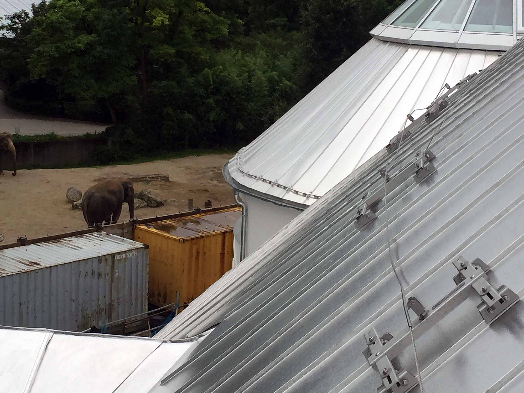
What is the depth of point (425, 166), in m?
5.05
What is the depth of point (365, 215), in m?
5.10
